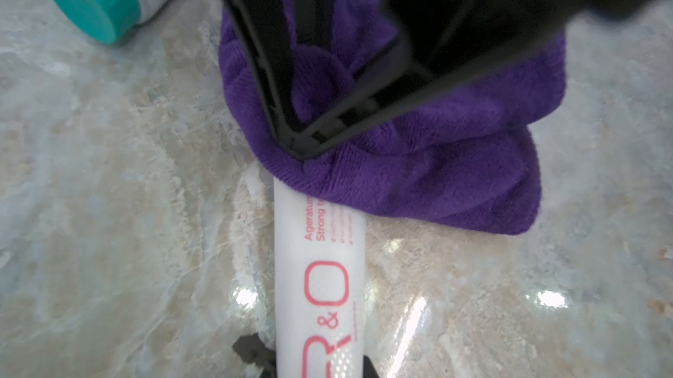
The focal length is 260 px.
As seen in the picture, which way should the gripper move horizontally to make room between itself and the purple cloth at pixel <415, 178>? Left.
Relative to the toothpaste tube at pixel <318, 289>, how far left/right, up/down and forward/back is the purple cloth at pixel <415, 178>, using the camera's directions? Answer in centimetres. Right: 3.8 centimeters, then up: 3.6 centimeters, then forward: 2.0 centimeters.
